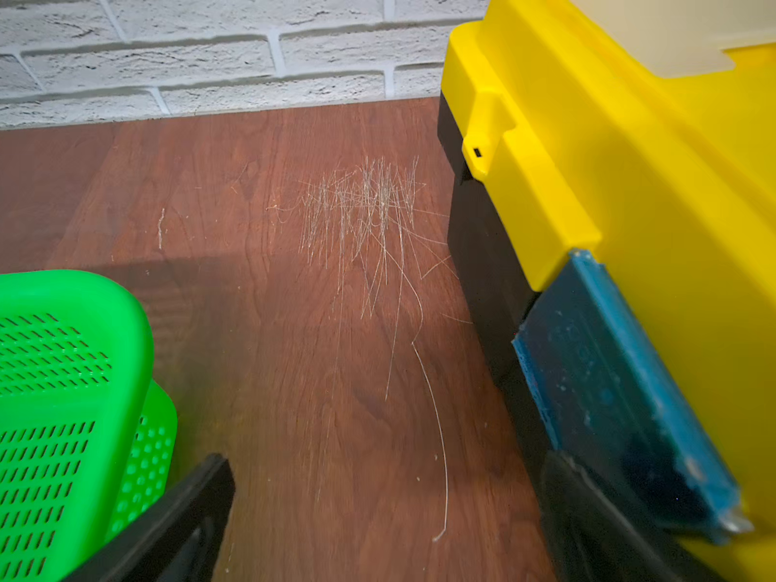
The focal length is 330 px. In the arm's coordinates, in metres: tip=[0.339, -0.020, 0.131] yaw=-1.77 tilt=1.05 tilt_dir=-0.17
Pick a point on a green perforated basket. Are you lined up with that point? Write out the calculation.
Green perforated basket: at (41, 293)
Going straight down, the gripper lands at: (404, 496)
Error right in the picture ≈ -0.181 m
Error up in the picture ≈ 0.076 m
Picture right, in the arm's axes = (cos(yaw), sin(yaw)) = (cos(-1.77), sin(-1.77)) = (-0.198, -0.980)
Picture up, in the arm's axes = (-sin(yaw), cos(yaw)) = (0.980, -0.198)
Move = error right · picture right + error up · picture up = -0.181 · (-0.198, -0.980) + 0.076 · (0.980, -0.198) = (0.110, 0.162) m
Target = tip + move = (0.339, -0.020) + (0.110, 0.162) = (0.449, 0.142) m
Length of the move = √(0.110² + 0.162²) = 0.196 m
Lined up (within 0.02 m)? 0.196 ≥ 0.02, so no
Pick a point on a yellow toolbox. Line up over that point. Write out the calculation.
Yellow toolbox: at (696, 201)
Going straight down, the gripper lands at: (404, 496)
Error right in the picture ≈ 0.071 m
Error up in the picture ≈ 0.046 m
Picture right, in the arm's axes = (cos(yaw), sin(yaw)) = (cos(-1.77), sin(-1.77)) = (-0.198, -0.980)
Picture up, in the arm's axes = (-sin(yaw), cos(yaw)) = (0.980, -0.198)
Move = error right · picture right + error up · picture up = 0.071 · (-0.198, -0.980) + 0.046 · (0.980, -0.198) = (0.031, -0.079) m
Target = tip + move = (0.339, -0.020) + (0.031, -0.079) = (0.370, -0.099) m
Length of the move = √(0.031² + (-0.079)²) = 0.085 m
Lined up to begin with (within 0.02 m)? 0.085 ≥ 0.02, so no
